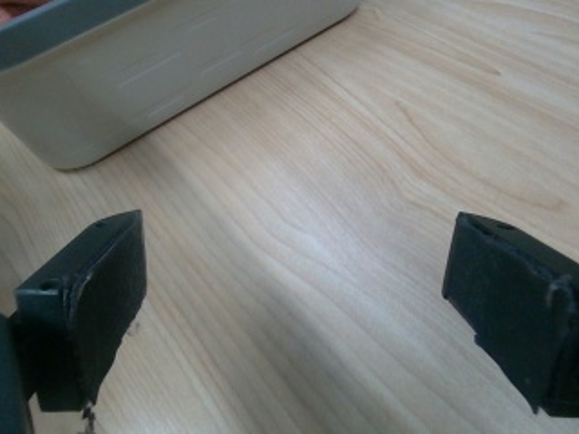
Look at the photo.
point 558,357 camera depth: 69 millimetres
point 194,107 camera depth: 244 millimetres
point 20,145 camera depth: 238 millimetres
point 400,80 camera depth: 242 millimetres
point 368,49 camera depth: 261 millimetres
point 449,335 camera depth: 157 millimetres
